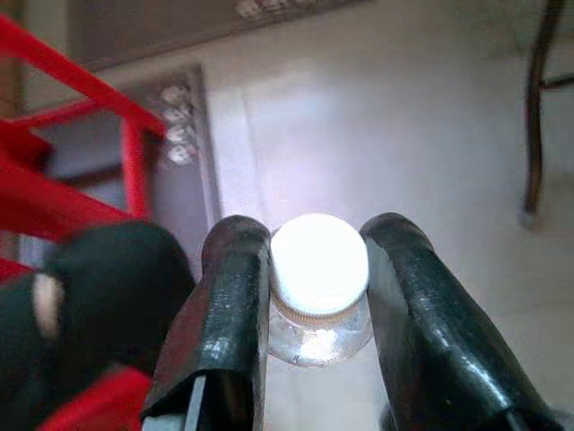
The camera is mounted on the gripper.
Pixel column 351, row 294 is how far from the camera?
3.3 inches
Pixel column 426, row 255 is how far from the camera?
2.9 inches
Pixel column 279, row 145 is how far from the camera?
32.5 inches
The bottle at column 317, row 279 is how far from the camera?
3.4 inches
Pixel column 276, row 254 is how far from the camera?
3.5 inches
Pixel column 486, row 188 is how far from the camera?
30.2 inches
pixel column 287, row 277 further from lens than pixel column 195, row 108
no
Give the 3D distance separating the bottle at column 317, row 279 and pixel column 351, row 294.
0.3 inches
